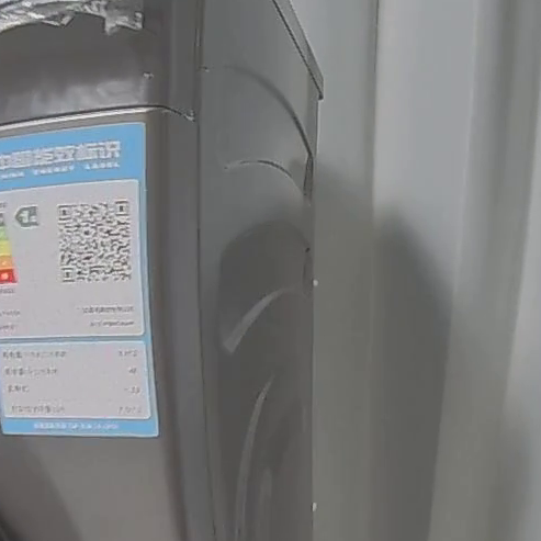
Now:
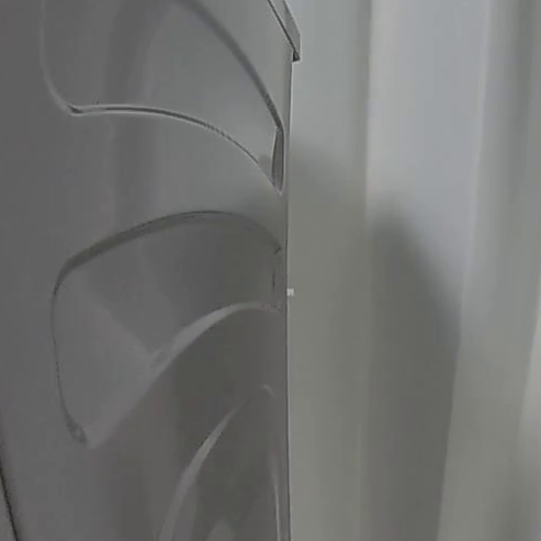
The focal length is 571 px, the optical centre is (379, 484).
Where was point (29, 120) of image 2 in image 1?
[214, 176]
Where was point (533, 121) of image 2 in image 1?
[514, 143]
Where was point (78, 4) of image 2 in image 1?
[228, 108]
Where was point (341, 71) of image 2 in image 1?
[354, 101]
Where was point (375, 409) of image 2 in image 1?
[381, 386]
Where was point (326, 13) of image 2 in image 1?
[341, 53]
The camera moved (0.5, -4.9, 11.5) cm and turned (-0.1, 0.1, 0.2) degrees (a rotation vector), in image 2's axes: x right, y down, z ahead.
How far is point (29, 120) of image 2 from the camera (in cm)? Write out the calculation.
Match in image 1: (214, 176)
Lens distortion: too large to triangulate
Estimated depth ~ 9.4 cm
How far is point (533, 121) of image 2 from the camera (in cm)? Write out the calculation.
Match in image 1: (514, 143)
Lens distortion: too large to triangulate
Estimated depth ~ 52.3 cm
